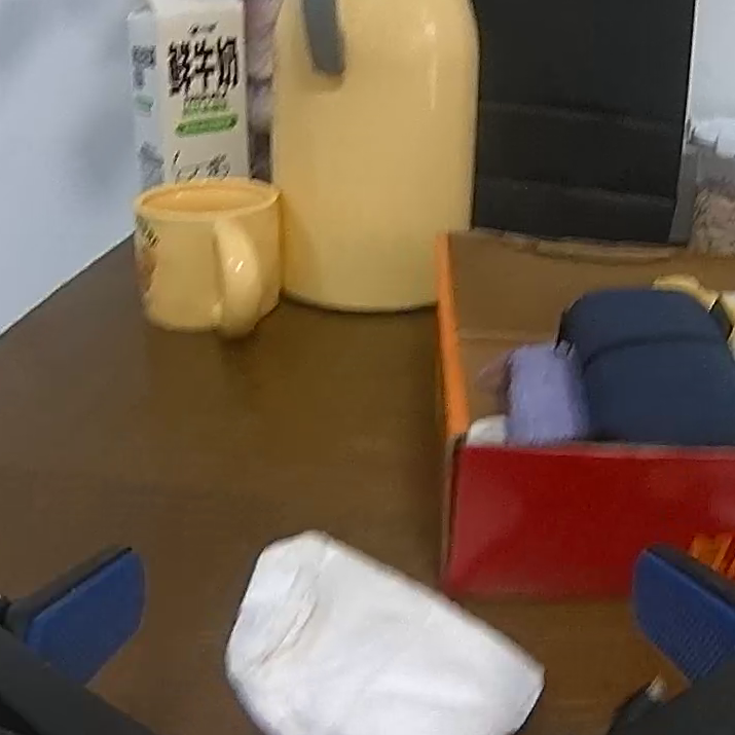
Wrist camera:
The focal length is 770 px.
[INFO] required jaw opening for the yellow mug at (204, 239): 9.3 centimetres.
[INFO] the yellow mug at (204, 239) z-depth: 44.2 centimetres.
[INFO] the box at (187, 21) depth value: 51.3 centimetres.
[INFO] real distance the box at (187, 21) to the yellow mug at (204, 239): 19.6 centimetres.
